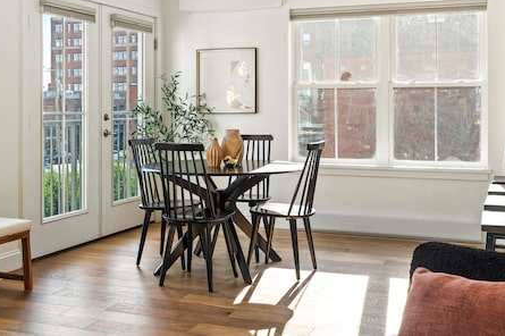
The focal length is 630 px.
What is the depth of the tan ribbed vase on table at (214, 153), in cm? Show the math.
Opposite edges: (214, 137), (215, 169)
Actual size ~ 22.1 cm
Apparent size = sqrt((215 - 214)**2 + (169 - 137)**2) = 32 px
Depth = focal length * actual size / apparent size = 630 * 22.1 / 32 = 435.1 cm
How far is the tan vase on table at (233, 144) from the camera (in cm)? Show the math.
Opposite edges: (238, 129), (238, 162)
Actual size ~ 23.6 cm
Apparent size = 162 - 129 = 33 px
Depth = focal length * actual size / apparent size = 630 * 23.6 / 33 = 450.5 cm
